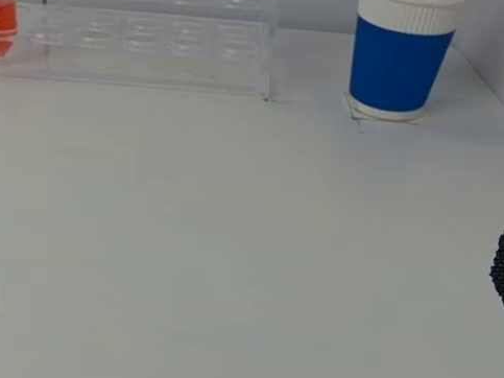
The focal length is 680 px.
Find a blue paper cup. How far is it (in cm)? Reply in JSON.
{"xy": [405, 23], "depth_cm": 45.8}
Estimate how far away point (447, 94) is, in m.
0.559
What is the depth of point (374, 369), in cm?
30.5
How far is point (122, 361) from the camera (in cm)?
29.7
